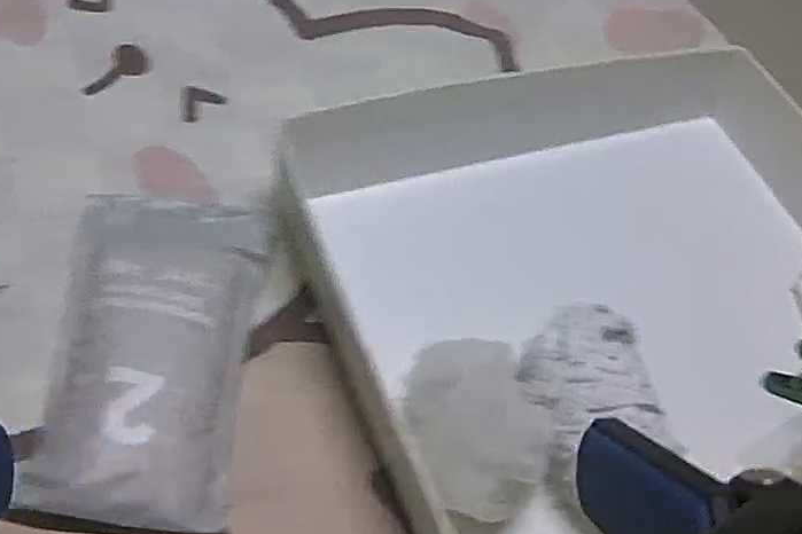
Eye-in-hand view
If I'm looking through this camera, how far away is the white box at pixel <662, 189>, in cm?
approximately 41.8 centimeters
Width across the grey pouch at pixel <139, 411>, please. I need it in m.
approximately 0.068 meters
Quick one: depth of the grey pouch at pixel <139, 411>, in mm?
approximately 294 millimeters
